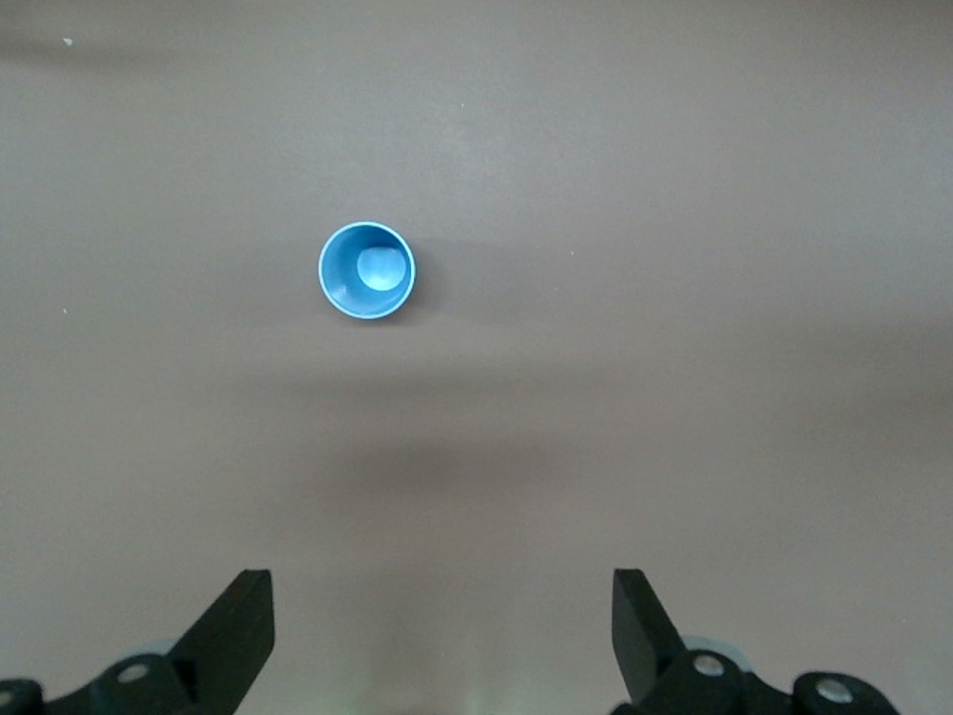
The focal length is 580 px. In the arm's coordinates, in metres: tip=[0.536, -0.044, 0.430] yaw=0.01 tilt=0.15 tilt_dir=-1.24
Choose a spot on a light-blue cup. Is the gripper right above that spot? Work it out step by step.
Light-blue cup: pixel (365, 264)
Going straight down, the gripper lands at: (450, 328)
Offset right in the picture: about -0.081 m
Offset up in the picture: about 0.067 m
Picture right, in the arm's axes = (cos(yaw), sin(yaw)) = (cos(0.01), sin(0.01)) = (1.000, 0.010)
Picture up, in the arm's axes = (-sin(yaw), cos(yaw)) = (-0.010, 1.000)
Move = offset right * picture right + offset up * picture up = -0.081 * (1.000, 0.010) + 0.067 * (-0.010, 1.000) = (-0.082, 0.066) m
Target = tip + move = (0.536, -0.044) + (-0.082, 0.066) = (0.454, 0.022) m
Distance to move = sqrt((-0.082)^2 + 0.066^2) = 0.105 m
Lined up (within 0.02 m)? 0.105 >= 0.02, so no
